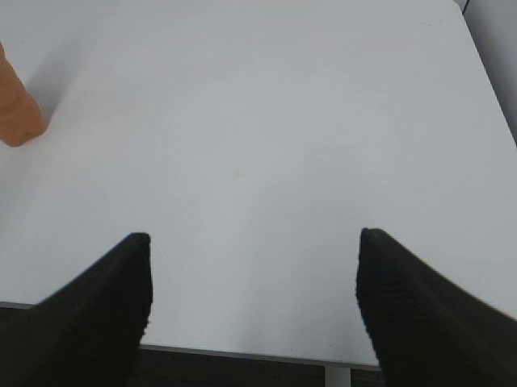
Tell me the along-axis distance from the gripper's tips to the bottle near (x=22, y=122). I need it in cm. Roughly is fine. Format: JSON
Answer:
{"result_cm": 30}
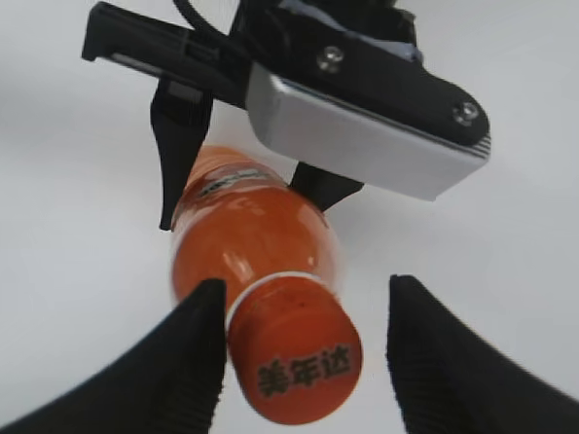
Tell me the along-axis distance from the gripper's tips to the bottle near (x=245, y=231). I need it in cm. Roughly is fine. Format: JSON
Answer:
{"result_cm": 3}
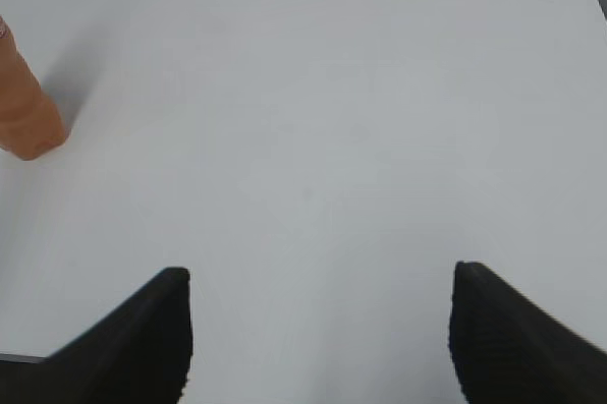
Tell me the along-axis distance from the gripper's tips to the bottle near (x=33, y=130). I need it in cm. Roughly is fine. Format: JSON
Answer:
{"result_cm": 30}
